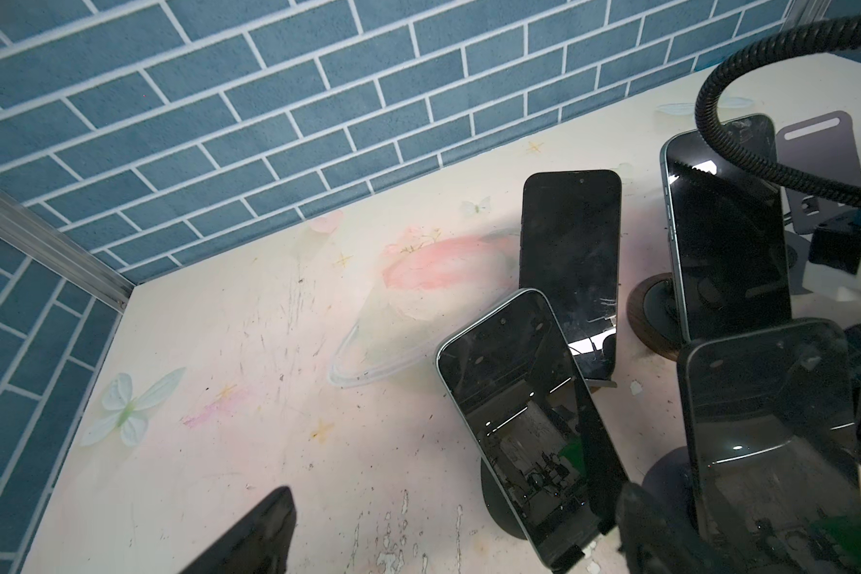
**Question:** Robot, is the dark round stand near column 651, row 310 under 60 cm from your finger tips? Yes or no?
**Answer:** Yes.

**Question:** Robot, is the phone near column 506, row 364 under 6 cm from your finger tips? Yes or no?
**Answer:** No.

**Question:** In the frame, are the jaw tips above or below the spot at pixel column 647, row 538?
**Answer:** Above.

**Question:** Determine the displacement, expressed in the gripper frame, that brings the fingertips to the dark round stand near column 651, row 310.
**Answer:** Right by 18.8 cm, down by 4.8 cm, forward by 20.7 cm.

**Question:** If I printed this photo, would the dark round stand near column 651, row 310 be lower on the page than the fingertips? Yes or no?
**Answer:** No.

